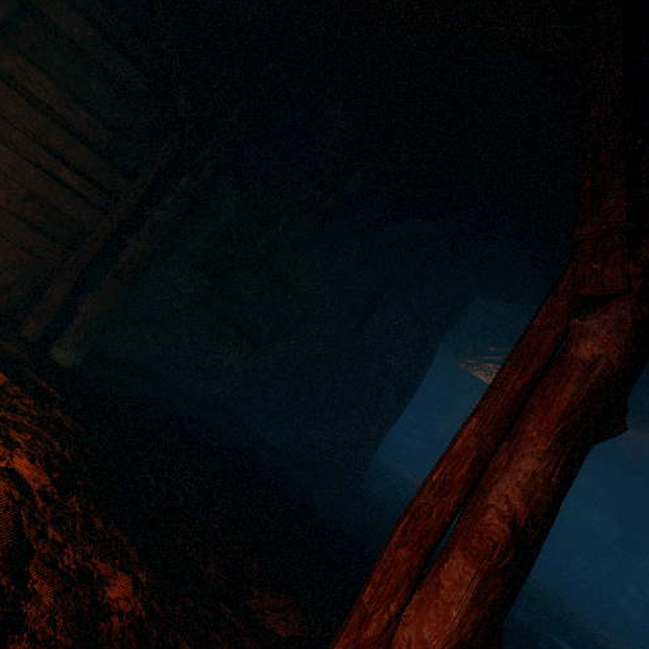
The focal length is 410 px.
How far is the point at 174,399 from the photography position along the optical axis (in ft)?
19.5

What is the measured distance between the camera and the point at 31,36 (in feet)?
12.6

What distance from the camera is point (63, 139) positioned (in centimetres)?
401

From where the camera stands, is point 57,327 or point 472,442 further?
point 57,327

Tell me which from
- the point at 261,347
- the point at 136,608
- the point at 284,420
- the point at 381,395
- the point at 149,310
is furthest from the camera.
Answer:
the point at 381,395

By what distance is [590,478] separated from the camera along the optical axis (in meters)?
24.3

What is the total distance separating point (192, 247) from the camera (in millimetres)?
5582

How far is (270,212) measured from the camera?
18.9ft

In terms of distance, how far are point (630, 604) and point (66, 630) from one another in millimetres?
27659

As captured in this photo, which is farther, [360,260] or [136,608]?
[360,260]

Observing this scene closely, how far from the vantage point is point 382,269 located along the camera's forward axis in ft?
23.6

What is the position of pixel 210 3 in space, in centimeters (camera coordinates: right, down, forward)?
(-133, -375, 444)

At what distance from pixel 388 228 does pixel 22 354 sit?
4.92 meters

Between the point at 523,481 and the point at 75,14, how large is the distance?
17.7 ft

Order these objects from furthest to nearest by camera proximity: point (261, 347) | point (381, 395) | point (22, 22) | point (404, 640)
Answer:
1. point (381, 395)
2. point (261, 347)
3. point (22, 22)
4. point (404, 640)

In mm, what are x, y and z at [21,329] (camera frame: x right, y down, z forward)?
(-3147, 44, 4117)

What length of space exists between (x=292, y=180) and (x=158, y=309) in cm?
263

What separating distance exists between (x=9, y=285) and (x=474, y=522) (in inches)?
186

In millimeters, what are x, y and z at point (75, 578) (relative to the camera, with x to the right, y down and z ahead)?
(-1242, 1254, 2085)

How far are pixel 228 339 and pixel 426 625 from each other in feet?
16.0

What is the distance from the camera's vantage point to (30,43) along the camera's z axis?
12.6 feet

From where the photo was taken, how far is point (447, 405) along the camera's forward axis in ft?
75.8
